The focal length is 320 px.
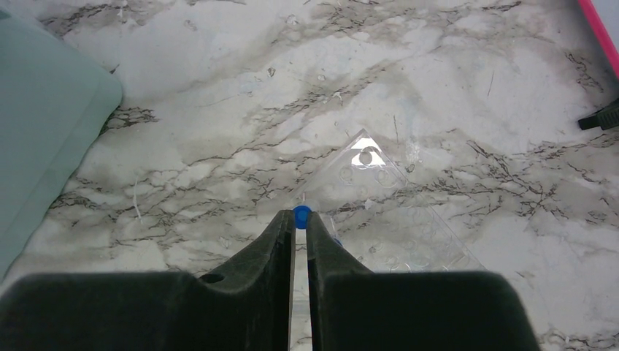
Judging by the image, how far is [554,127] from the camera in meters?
0.248

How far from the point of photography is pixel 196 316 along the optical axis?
0.132 ft

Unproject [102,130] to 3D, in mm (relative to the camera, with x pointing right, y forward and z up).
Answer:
(-177, 266, 40)

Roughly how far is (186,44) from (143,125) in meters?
0.076

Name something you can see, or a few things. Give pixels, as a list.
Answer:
- clear rack (380, 193)
- blue-capped tube (299, 213)

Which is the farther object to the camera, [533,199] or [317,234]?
[533,199]

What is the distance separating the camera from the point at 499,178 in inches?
9.86

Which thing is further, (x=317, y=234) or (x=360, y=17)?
(x=360, y=17)

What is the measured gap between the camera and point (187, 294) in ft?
0.123

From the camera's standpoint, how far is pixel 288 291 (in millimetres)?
125

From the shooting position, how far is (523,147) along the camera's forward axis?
249 millimetres

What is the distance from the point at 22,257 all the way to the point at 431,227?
346mm

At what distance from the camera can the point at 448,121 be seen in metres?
0.252

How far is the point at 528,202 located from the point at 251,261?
0.249m

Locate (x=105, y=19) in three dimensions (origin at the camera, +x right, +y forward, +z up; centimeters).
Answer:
(-17.4, 26.5, 13.4)

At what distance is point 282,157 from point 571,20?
0.829 ft

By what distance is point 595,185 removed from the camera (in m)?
0.247
